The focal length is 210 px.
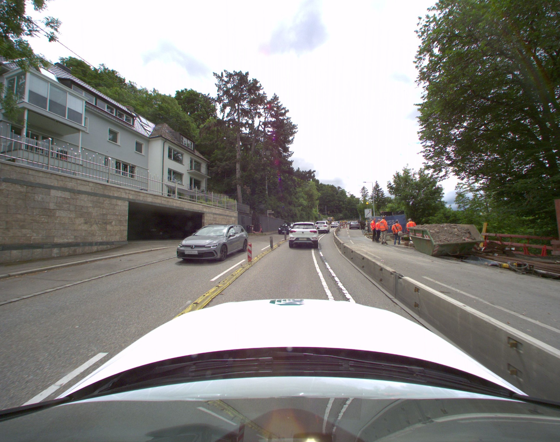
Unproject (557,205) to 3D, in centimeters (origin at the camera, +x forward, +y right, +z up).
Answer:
(821, 1074, 55)

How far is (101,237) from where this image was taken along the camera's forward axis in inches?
379

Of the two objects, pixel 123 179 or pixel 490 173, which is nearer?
pixel 490 173

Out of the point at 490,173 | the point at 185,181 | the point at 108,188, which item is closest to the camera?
the point at 108,188

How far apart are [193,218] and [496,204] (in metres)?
25.0

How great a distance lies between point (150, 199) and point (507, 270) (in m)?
16.2

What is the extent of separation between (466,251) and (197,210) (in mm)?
16401

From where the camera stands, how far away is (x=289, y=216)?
132 ft

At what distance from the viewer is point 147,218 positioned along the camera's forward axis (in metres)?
20.7

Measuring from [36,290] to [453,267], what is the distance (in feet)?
37.9

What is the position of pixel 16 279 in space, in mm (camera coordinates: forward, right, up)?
(5303, -6763, -1497)

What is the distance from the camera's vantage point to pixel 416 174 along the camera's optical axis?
24779 mm

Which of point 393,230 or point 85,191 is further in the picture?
point 393,230

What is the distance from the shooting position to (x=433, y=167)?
14051 mm

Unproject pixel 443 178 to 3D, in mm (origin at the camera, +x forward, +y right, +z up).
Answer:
(16133, 12289, 3137)

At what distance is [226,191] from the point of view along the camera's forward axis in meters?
39.5

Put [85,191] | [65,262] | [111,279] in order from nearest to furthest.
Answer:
[111,279]
[65,262]
[85,191]

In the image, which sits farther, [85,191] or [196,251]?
[85,191]

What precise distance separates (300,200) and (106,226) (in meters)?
44.6

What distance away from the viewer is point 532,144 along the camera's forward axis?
8.71 m

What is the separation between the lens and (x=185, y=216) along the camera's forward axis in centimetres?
2070

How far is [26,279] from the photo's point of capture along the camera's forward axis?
5.39 m

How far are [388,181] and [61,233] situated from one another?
1137 inches
